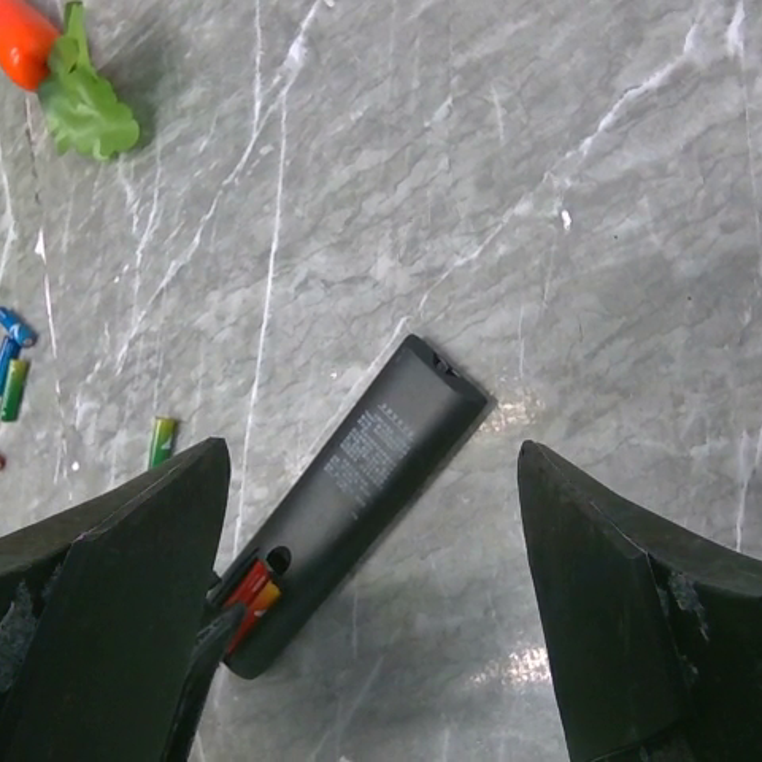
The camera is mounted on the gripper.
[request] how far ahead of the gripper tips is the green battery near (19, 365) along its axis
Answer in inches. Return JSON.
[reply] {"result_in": 7.7}
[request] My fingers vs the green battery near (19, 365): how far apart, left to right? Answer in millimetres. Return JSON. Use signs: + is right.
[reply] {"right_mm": -252}
